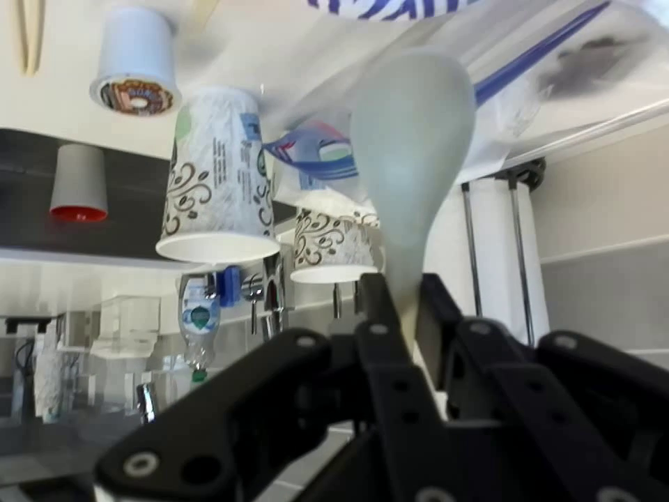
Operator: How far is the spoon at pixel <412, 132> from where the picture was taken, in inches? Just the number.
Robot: 5.9
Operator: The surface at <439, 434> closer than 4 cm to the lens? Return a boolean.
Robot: False
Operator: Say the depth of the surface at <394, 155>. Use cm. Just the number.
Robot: 15.1
